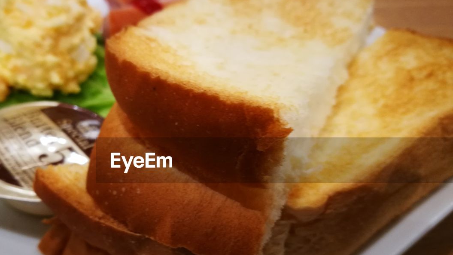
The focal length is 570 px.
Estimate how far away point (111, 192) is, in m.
0.162
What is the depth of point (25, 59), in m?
0.228
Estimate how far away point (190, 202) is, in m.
0.154
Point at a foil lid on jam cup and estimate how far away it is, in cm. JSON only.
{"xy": [21, 150], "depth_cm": 20.5}
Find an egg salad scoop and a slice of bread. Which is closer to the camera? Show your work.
Egg salad scoop: at (33, 39), depth ≈ 22.3 cm
Slice of bread: at (237, 69), depth ≈ 17.9 cm
Depths: 17.9 < 22.3
Answer: slice of bread
